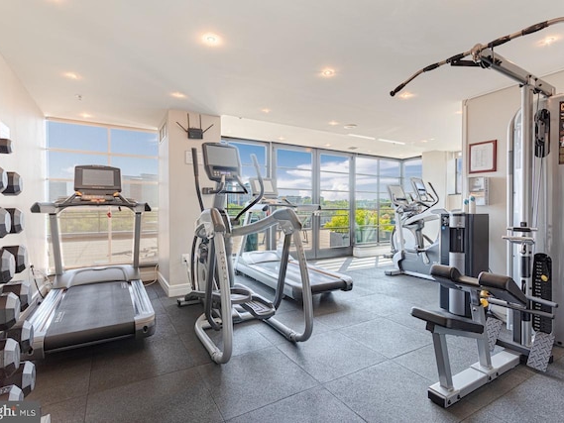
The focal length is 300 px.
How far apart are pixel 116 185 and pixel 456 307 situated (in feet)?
14.4

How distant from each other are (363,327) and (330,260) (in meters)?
4.18

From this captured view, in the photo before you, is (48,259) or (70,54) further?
(48,259)

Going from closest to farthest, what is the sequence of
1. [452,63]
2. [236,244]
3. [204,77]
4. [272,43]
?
[452,63]
[272,43]
[204,77]
[236,244]

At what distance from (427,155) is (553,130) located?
18.3 ft

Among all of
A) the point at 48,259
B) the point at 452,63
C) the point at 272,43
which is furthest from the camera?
the point at 48,259

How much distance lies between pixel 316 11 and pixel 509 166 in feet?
7.38

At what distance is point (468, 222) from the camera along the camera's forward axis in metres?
3.44

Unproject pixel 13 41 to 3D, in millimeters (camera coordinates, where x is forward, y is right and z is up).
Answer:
(2661, -2301, 1463)

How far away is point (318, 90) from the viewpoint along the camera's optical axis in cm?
375

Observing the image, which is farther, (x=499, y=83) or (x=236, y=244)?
(x=236, y=244)

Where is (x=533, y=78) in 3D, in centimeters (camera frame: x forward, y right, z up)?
(245, 207, 109)

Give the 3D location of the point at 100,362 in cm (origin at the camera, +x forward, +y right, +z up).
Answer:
(262, -154, -128)

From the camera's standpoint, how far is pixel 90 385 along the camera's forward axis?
89.5 inches

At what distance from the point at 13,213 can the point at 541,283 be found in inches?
151

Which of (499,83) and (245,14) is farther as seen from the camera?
(499,83)

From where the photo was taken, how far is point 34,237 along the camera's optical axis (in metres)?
4.12

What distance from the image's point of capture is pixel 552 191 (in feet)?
8.88

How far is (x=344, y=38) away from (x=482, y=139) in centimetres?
240

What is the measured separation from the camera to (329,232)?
25.9 ft

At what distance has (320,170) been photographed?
25.3ft

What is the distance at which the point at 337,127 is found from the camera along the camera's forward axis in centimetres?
549

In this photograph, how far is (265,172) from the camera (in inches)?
272
